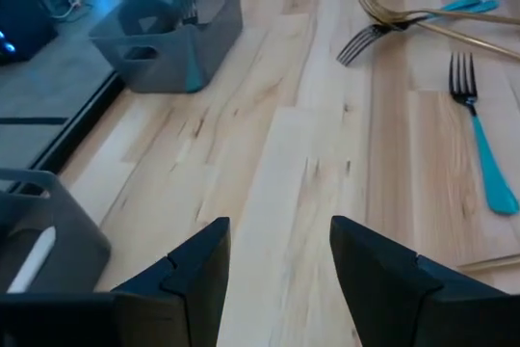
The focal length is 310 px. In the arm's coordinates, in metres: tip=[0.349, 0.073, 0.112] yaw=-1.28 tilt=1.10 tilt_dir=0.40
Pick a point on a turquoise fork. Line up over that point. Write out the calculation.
Turquoise fork: pixel (480, 145)
Going straight down, the gripper lands at: (304, 331)
Offset right in the image ~ 0.158 m
Offset up in the image ~ 0.130 m
Image right, in the arm's axes = (cos(yaw), sin(yaw)) = (cos(-1.28), sin(-1.28)) = (0.287, -0.958)
Image up, in the arm's axes = (-sin(yaw), cos(yaw)) = (0.958, 0.287)
Move = offset right * image right + offset up * image up = 0.158 * (0.287, -0.958) + 0.130 * (0.958, 0.287) = (0.170, -0.114) m
Target = tip + move = (0.349, 0.073) + (0.170, -0.114) = (0.519, -0.041) m
Distance to move = sqrt(0.170**2 + (-0.114)**2) = 0.205 m
Already lined up (within 0.02 m)? 0.205 >= 0.02, so no
